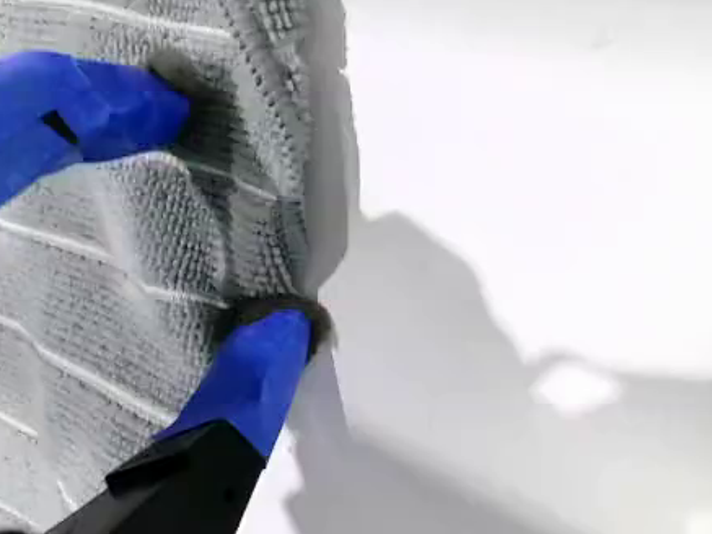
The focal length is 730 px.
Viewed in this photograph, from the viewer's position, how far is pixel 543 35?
0.376ft

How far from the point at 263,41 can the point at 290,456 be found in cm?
9.0

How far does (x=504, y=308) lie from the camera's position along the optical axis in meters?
0.131

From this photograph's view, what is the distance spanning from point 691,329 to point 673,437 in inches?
0.76

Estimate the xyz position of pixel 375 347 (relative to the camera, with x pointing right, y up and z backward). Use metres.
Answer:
(0.004, -0.016, -0.147)

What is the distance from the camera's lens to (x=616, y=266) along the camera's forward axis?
0.119 meters

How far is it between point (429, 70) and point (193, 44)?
50 millimetres

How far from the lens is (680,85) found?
0.107m

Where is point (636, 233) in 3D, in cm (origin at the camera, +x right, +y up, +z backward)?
(4.4, 0.5, -11.6)

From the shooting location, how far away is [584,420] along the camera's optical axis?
0.424 feet

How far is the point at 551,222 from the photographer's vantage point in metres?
0.122

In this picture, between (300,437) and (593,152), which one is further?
(300,437)

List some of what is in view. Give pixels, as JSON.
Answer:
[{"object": "cloth", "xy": [49, 280]}]

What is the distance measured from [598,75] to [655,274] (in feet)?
0.106

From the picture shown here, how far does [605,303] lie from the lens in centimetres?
12.1

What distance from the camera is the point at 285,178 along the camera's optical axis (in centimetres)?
14.1

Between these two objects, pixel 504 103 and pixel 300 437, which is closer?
pixel 504 103
